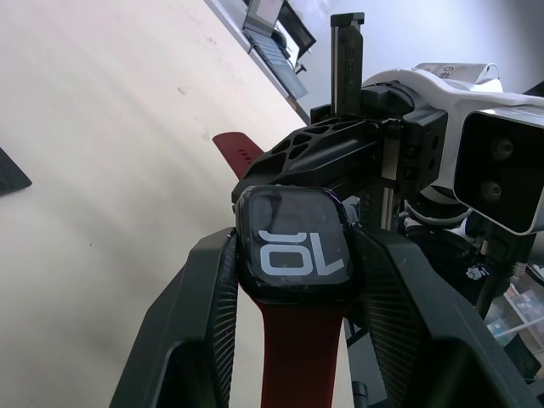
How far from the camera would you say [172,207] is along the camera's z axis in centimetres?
20.6

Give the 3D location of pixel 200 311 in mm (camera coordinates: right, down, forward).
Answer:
(-12, 19, 62)

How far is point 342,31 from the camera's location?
131mm

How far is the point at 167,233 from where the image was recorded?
19.1cm

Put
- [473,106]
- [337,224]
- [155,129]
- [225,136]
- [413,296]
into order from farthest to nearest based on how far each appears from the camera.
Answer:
[155,129] > [225,136] > [473,106] > [337,224] > [413,296]

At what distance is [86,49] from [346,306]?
24.0 cm

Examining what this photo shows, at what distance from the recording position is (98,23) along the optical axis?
0.836ft

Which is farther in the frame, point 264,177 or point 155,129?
point 155,129

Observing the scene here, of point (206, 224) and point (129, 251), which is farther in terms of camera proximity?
point (206, 224)

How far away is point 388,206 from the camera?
0.15 metres

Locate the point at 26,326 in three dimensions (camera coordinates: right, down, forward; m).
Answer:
(-0.083, 0.041, 0.115)

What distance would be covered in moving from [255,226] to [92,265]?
93mm

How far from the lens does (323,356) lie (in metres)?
0.09

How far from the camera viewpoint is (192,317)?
2.40 inches

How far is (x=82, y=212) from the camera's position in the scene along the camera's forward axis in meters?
0.16

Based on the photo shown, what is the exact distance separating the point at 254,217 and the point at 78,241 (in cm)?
9.6

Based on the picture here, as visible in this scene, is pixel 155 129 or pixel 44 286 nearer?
pixel 44 286

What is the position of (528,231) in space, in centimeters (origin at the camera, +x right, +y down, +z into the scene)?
(9.6, 0.9, 12.0)

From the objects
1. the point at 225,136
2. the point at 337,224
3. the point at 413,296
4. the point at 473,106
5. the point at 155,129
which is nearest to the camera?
the point at 413,296

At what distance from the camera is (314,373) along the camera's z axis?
9.2cm

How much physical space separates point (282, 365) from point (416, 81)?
13.6cm

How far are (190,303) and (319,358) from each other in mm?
46
